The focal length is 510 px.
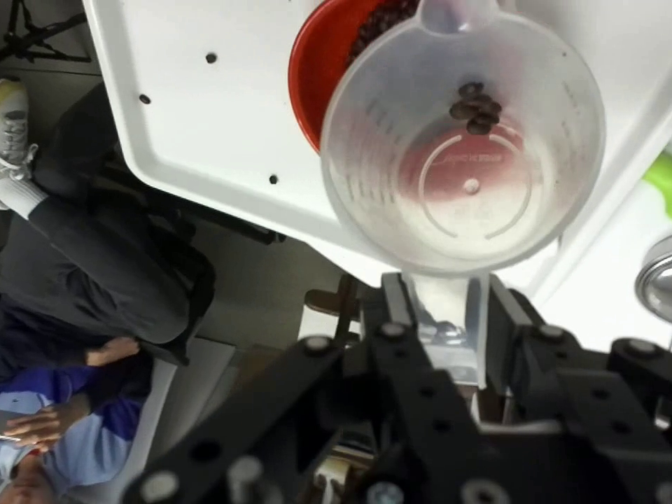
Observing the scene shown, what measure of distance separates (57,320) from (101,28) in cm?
111.4

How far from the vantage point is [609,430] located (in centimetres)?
8.8

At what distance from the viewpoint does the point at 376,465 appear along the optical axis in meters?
0.09

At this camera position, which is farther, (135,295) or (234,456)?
(135,295)

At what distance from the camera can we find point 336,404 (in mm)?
119

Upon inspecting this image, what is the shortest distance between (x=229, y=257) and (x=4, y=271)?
2.853ft

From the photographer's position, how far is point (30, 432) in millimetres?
1180

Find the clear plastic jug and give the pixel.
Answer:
[559, 182]

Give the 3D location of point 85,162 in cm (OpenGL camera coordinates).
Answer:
(-54.1, 19.5, -111.7)

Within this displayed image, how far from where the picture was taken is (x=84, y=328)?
1.30 meters

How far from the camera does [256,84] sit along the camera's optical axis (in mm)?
446

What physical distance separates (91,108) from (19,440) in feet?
2.54

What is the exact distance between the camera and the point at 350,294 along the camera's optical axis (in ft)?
4.18

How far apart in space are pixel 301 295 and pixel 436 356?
1900 millimetres

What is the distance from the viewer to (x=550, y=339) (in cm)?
12.5

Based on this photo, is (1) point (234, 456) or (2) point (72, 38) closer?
(1) point (234, 456)

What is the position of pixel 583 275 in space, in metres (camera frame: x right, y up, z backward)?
(0.232, -0.022, -0.478)

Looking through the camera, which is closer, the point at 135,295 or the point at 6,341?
the point at 135,295
